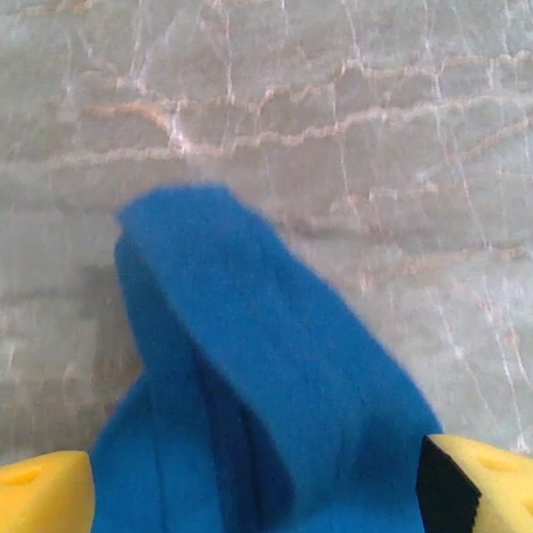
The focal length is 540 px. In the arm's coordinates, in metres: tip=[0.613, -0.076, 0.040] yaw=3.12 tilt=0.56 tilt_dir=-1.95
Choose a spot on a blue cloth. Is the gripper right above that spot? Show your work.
Blue cloth: at (256, 460)
Going straight down, the gripper lands at: (241, 445)
Offset right in the picture ≈ 0.003 m
Offset up in the picture ≈ -0.003 m
Picture right, in the arm's axes = (cos(yaw), sin(yaw)) = (cos(3.12), sin(3.12)) = (-1.000, 0.022)
Picture up, in the arm's axes = (-sin(yaw), cos(yaw)) = (-0.022, -1.000)
Move = offset right * picture right + offset up * picture up = 0.003 * (-1.000, 0.022) + (-0.003) * (-0.022, -1.000) = (-0.003, 0.003) m
Target = tip + move = (0.613, -0.076) + (-0.003, 0.003) = (0.610, -0.073) m
Distance to move = sqrt((-0.003)^2 + 0.003^2) = 0.004 m
Lined up (within 0.02 m)? 0.004 < 0.02, so yes
